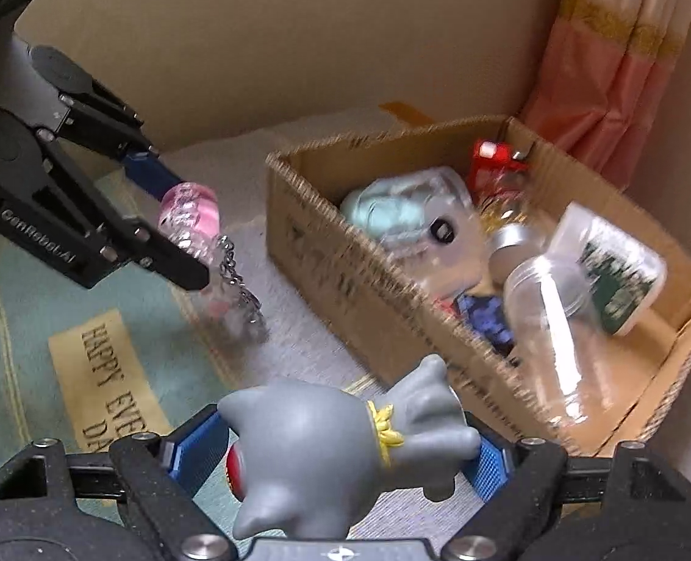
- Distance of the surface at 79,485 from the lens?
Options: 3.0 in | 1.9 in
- 3.0 in
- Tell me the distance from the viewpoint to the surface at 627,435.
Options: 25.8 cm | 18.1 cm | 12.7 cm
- 18.1 cm
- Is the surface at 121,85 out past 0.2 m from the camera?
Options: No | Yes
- Yes
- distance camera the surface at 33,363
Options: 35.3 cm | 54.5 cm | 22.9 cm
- 22.9 cm
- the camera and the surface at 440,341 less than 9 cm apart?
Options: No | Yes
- No
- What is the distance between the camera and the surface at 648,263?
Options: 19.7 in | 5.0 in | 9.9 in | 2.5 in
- 9.9 in
